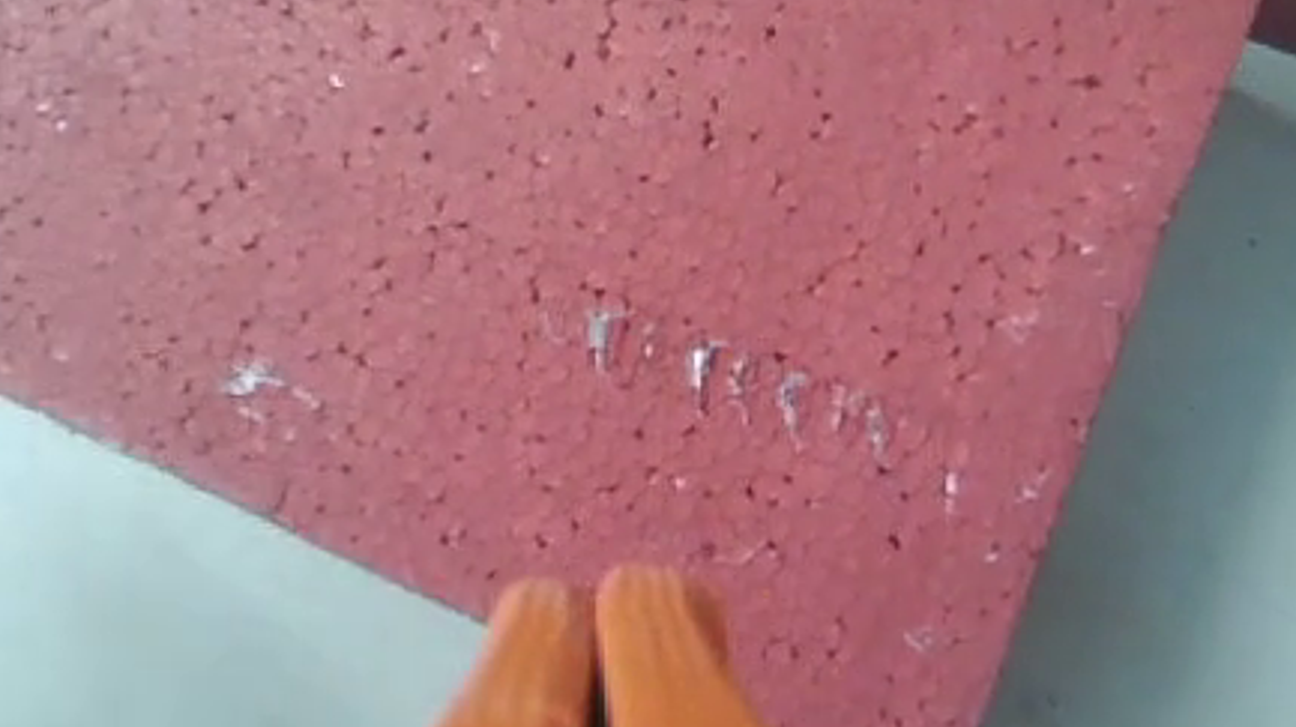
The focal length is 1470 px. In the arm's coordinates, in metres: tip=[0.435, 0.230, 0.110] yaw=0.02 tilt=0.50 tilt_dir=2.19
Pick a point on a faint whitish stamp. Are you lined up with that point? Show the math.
Faint whitish stamp: at (749, 387)
Spot straight below the gripper: (765, 577)
Gap right in the picture: about -0.003 m
Gap up in the picture: about 0.024 m
Picture right, in the arm's axes = (cos(yaw), sin(yaw)) = (cos(0.02), sin(0.02)) = (1.000, 0.020)
Picture up, in the arm's axes = (-sin(yaw), cos(yaw)) = (-0.020, 1.000)
Move = gap right * picture right + gap up * picture up = -0.003 * (1.000, 0.020) + 0.024 * (-0.020, 1.000) = (-0.003, 0.024) m
Target = tip + move = (0.435, 0.230) + (-0.003, 0.024) = (0.432, 0.254) m
Length of the move = sqrt((-0.003)^2 + 0.024^2) = 0.024 m
Lined up (within 0.02 m)? 0.024 >= 0.02, so no
